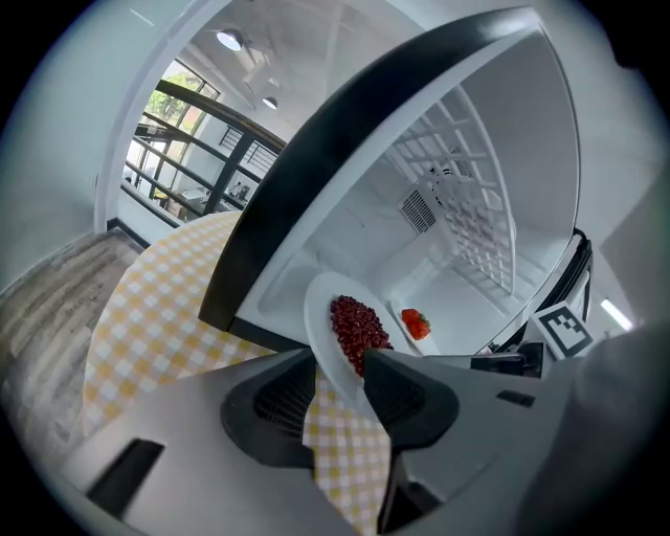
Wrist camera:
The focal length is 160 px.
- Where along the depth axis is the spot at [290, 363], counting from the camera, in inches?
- roughly 2.9 in
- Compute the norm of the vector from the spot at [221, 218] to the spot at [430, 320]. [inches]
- roughly 19.6 in
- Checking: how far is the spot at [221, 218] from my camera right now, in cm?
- roughly 25.4 cm
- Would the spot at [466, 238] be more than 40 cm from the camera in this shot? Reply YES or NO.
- NO
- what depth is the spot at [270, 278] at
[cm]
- roughly 7.9 cm
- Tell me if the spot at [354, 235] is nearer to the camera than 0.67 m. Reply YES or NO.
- YES
